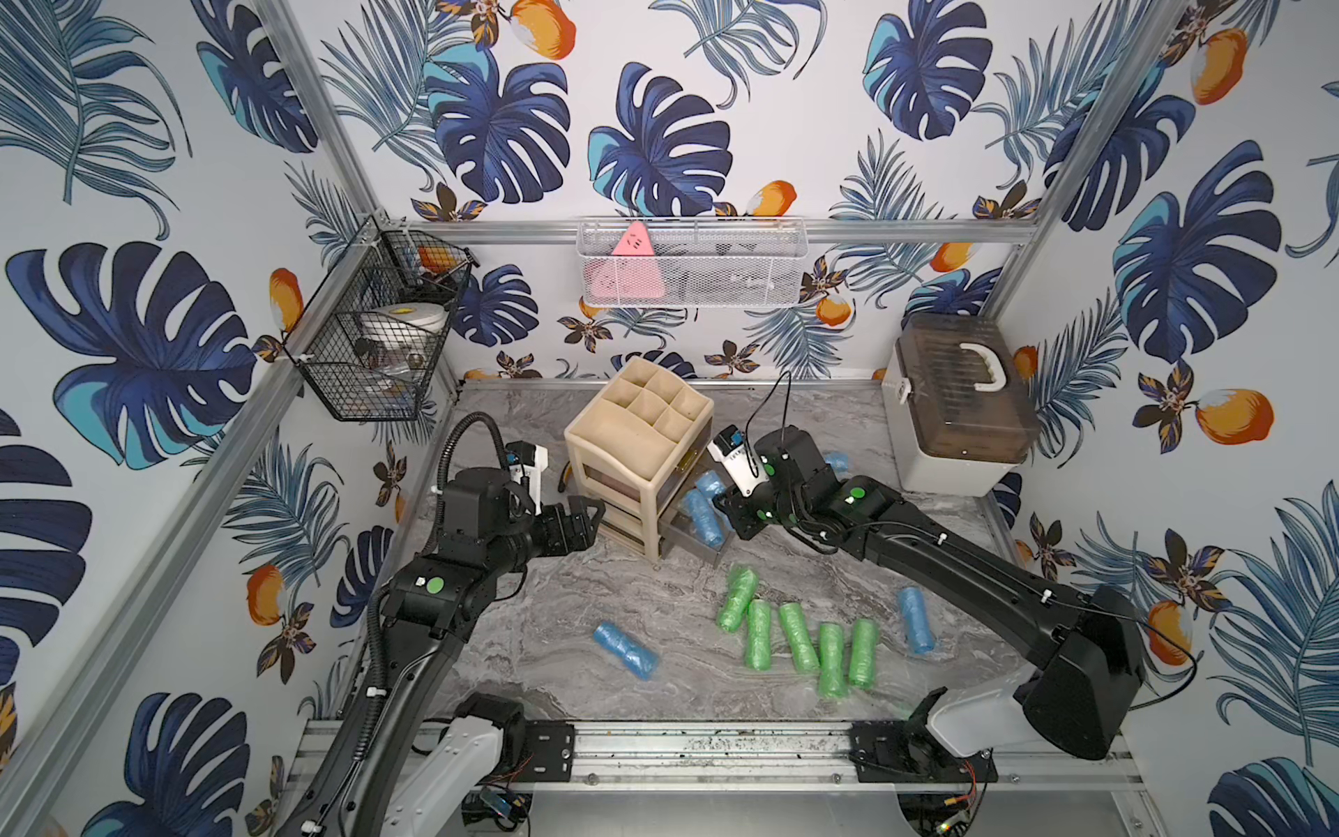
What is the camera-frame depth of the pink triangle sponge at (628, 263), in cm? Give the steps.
Actual size: about 12.2 cm
Edges: (628, 227), (628, 299)
Size in pixels = 299 - 227 = 72 px
Focal length: about 520 px
Depth = focal length * actual size / size in pixels = 520 * 12.2 / 72 = 88.1 cm
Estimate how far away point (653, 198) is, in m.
0.926
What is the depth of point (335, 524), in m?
0.857
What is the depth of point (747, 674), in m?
0.834
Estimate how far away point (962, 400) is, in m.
1.009
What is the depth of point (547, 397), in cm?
122.0
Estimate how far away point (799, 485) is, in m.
0.590
